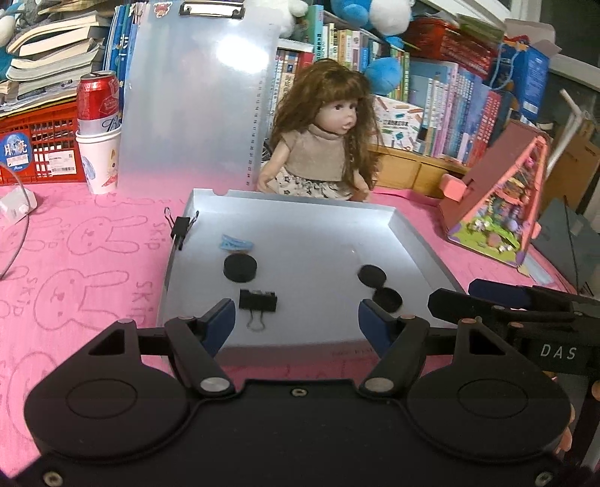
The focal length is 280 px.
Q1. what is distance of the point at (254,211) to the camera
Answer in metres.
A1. 0.369

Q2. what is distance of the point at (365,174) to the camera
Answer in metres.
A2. 0.449

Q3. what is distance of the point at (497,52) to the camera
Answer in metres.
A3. 0.447

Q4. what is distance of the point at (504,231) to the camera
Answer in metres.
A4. 0.404

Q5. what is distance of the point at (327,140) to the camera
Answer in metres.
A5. 0.408

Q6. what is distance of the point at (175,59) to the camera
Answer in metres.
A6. 0.327

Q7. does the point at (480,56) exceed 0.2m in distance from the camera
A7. Yes.

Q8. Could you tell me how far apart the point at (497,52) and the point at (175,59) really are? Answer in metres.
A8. 0.715

